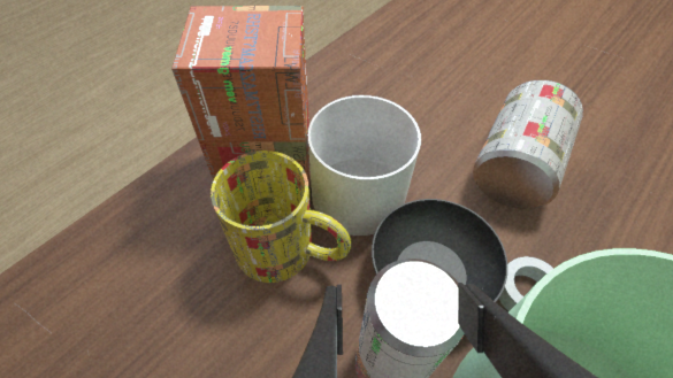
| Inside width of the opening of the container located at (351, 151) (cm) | 9 |
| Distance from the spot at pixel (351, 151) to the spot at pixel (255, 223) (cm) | 12 |
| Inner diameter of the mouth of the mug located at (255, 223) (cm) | 7 |
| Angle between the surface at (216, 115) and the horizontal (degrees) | 90 |
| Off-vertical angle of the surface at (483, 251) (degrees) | 35 |
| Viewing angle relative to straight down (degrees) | 35 |
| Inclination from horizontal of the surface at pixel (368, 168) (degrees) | 0 |
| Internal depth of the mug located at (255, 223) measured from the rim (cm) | 9 |
